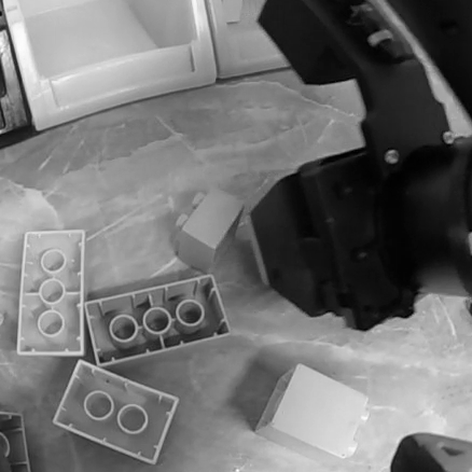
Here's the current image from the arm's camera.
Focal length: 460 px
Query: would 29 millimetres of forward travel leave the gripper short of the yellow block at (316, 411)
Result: Yes
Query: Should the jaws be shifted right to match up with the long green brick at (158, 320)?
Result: No
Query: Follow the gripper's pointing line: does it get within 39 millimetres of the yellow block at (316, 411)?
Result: No
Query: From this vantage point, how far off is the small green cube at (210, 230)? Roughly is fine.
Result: 222 millimetres
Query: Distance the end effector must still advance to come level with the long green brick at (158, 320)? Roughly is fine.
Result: 117 millimetres
